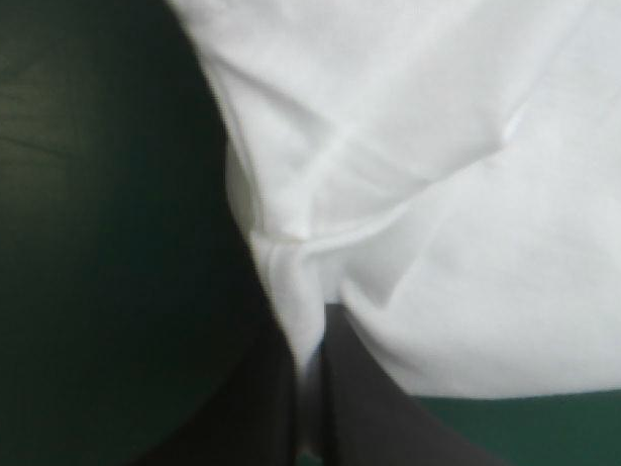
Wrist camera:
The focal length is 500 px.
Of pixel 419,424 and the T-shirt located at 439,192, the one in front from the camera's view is pixel 419,424.
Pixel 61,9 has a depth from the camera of 9.0 centimetres.
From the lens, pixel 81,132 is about 9.9 centimetres away.
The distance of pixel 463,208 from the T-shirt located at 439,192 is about 0.8 centimetres.
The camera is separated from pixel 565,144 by 11.8 centimetres.
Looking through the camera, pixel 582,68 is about 11.2 centimetres away.
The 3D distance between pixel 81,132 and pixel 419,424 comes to 8.1 centimetres.
